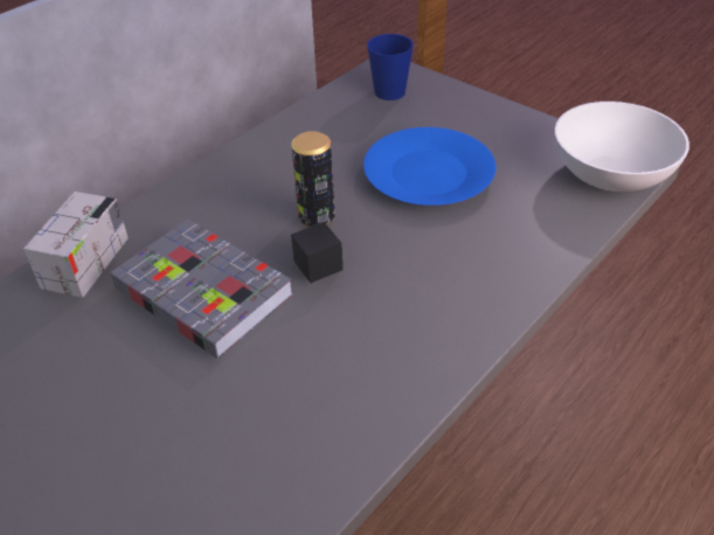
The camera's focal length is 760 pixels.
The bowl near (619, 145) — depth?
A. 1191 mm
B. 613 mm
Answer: A.
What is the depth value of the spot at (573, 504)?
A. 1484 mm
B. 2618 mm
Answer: A.
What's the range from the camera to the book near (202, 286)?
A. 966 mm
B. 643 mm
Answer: A.
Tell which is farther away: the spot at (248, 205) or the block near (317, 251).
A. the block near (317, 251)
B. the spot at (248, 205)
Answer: B.
